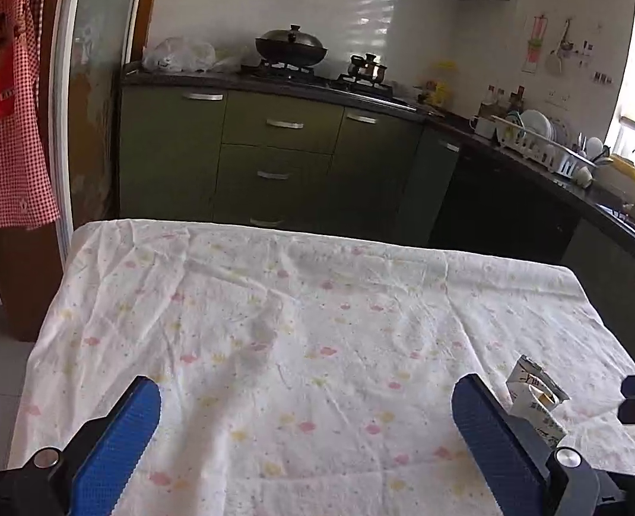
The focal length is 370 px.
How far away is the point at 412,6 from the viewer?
1.67 m

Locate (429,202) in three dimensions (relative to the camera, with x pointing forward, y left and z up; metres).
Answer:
(1.512, -0.481, 0.241)

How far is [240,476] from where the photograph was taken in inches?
6.17

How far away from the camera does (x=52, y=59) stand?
510mm

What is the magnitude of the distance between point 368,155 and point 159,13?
1.23 m

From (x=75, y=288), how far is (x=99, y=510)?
219mm

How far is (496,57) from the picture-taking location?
1.59 metres

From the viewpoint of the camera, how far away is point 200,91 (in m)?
1.19

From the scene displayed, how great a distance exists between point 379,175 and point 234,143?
2.141 feet

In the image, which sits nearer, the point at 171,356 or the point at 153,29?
the point at 171,356

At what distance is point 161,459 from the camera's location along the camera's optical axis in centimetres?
15.2

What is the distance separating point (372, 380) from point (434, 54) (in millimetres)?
2190

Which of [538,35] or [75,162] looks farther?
[538,35]

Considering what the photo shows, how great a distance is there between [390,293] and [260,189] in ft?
3.98

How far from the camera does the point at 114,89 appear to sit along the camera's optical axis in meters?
1.07

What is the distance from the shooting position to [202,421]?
0.18m

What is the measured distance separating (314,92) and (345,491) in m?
1.39

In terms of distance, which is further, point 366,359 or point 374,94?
point 374,94

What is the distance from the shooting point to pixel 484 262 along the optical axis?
15.21 inches

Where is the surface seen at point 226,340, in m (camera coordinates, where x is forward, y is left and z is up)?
(0.238, 0.061, -0.056)

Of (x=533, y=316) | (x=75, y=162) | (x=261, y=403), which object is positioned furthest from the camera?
(x=75, y=162)

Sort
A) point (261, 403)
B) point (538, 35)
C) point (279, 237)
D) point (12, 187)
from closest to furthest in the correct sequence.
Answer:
point (261, 403) < point (279, 237) < point (12, 187) < point (538, 35)

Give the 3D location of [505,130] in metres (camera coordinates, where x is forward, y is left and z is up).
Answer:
(1.365, -0.816, 0.559)
